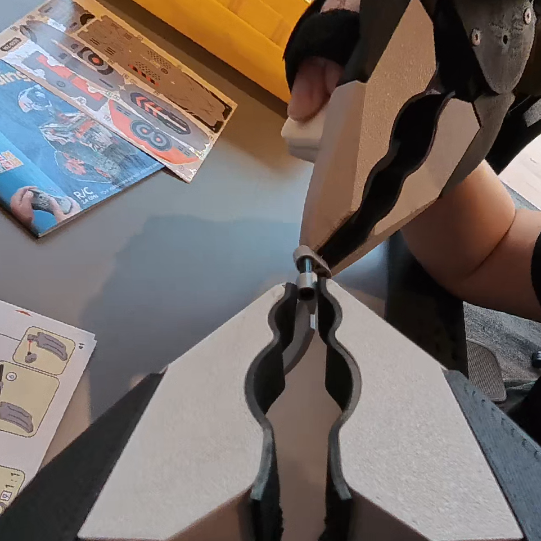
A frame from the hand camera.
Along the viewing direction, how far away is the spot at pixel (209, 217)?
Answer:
39.2 cm
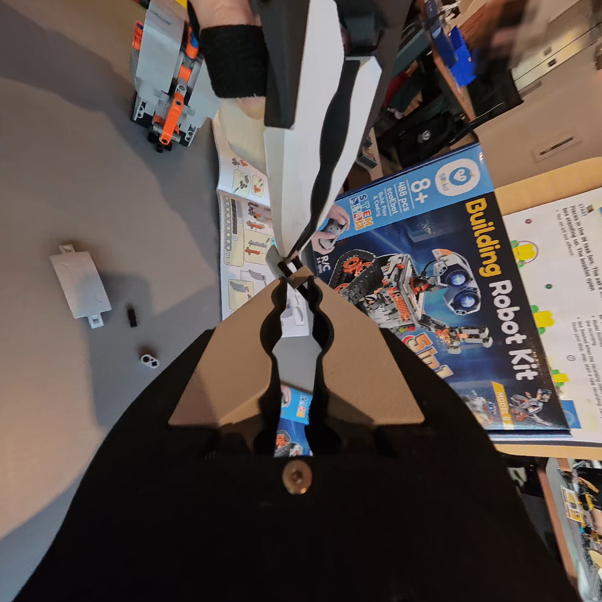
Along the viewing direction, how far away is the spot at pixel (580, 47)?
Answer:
456.9 cm
